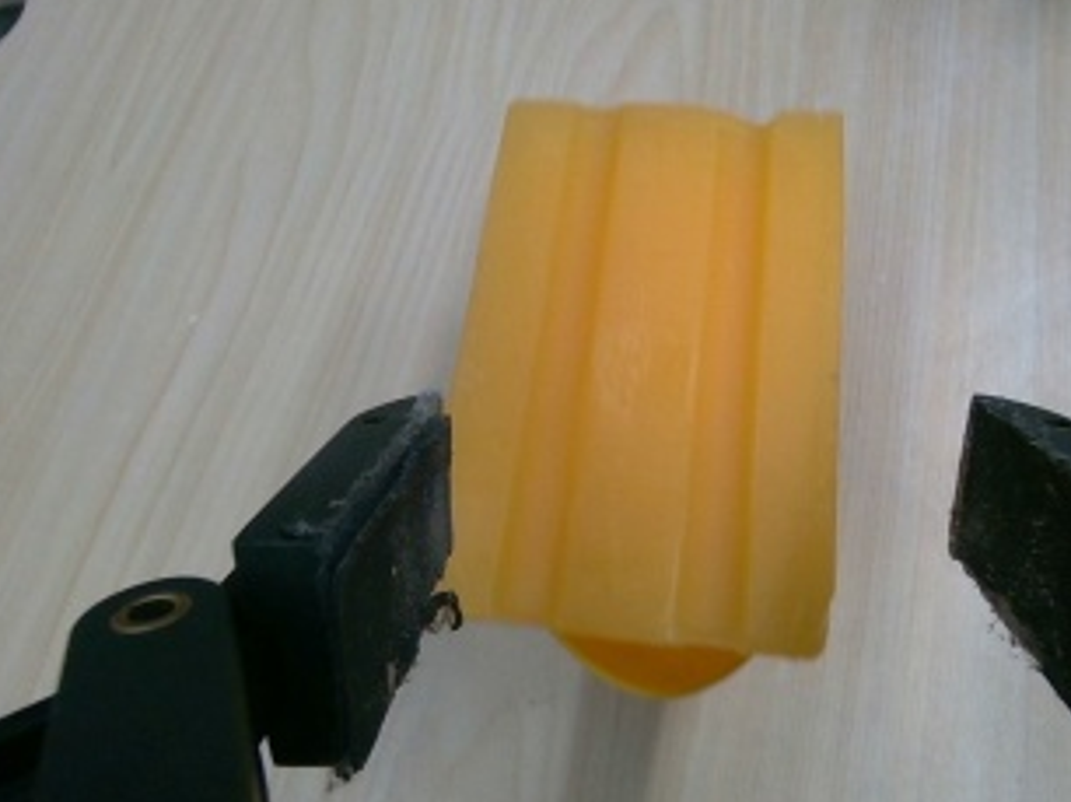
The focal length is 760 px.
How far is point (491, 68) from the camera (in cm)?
27.7
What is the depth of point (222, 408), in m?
0.24
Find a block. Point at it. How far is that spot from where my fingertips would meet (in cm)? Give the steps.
Where the fingertips would meet: at (702, 446), depth ≈ 11.4 cm
Block: at (645, 386), depth ≈ 13.6 cm
Ahead = object depth − fingertip depth = 13.6 − 11.4 = 2.2 cm
Right of the fingertips ≈ -0.8 cm
Down from the fingertips ≈ -0.9 cm
Total distance = √(ahead² + right² + down²) = √(2.2² + (-0.8)² + (-0.9)²) = 2.5 cm
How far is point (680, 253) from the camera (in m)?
0.14
